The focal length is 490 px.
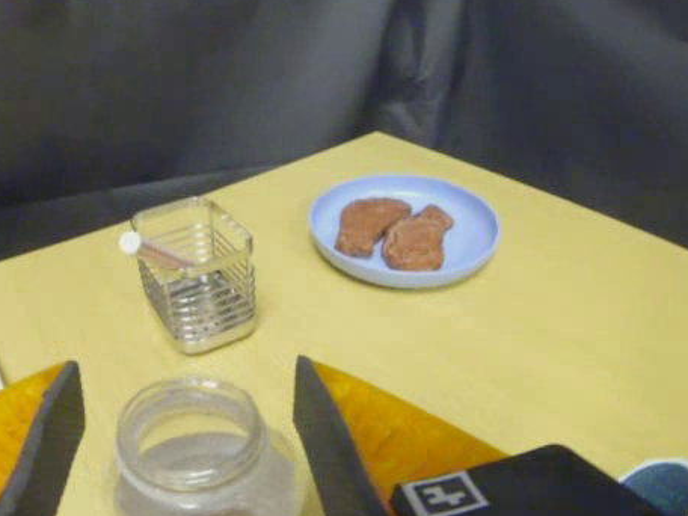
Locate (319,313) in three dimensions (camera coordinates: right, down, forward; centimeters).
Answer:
(-1.9, 5.2, 40.4)

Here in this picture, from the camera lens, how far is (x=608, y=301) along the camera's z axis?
1.479ft

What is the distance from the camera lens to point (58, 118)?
0.479 metres

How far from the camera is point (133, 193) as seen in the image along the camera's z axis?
60.1cm

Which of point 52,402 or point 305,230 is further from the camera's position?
point 305,230

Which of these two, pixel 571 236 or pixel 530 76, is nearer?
pixel 571 236

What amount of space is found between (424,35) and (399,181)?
19.99 inches

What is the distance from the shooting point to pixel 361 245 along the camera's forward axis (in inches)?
18.23

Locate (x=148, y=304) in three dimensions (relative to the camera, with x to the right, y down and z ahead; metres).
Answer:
(-0.157, 0.047, 0.383)

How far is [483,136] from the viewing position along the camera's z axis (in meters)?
1.093

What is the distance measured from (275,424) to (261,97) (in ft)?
1.750

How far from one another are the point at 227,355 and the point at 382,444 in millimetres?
262

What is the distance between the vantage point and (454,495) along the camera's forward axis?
8.2 cm

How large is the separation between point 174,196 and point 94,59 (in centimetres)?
24.5

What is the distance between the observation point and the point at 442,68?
3.079 feet

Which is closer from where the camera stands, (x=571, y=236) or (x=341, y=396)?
(x=341, y=396)

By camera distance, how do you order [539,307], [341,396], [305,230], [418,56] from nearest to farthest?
[341,396]
[539,307]
[305,230]
[418,56]

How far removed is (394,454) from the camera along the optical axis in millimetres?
105

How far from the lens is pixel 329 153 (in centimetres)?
68.3

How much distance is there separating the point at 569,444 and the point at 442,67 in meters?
0.861

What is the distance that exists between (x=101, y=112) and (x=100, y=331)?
33.2cm

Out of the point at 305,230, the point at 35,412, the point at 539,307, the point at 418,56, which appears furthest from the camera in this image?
the point at 418,56

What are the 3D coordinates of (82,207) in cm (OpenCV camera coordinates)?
(-32.8, -6.7, 55.9)
